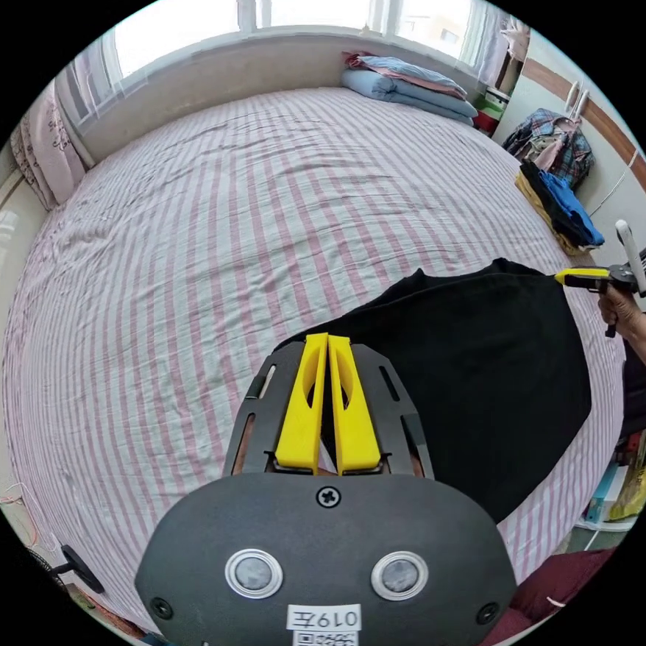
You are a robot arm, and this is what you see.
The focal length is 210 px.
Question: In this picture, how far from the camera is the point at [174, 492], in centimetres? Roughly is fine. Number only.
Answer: 16

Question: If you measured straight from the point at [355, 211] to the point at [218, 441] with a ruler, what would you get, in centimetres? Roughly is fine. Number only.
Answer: 36

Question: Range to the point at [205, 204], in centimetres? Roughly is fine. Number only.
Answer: 30

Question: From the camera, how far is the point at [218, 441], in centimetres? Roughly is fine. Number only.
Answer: 19

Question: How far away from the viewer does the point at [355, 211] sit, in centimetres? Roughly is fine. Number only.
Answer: 29

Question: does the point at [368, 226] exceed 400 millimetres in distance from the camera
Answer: no

